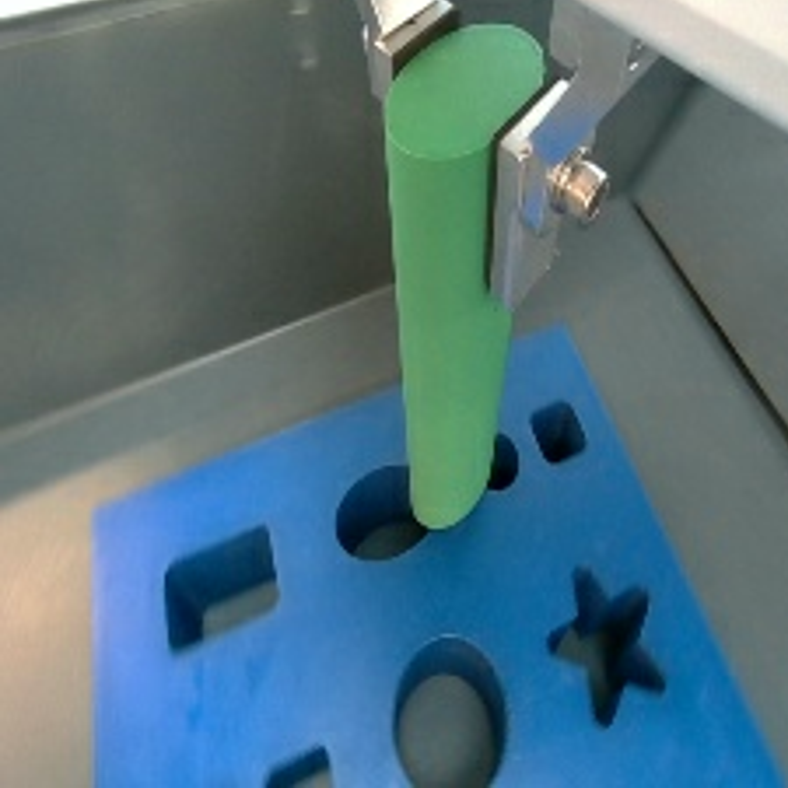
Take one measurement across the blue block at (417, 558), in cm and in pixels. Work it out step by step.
Actual span ≈ 24.4 cm
Edge pixels: (96, 558), (674, 558)
Apparent span = 674 − 96 = 578 px
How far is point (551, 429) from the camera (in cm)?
27.9
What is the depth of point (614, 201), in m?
0.406
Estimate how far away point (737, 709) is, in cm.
20.8
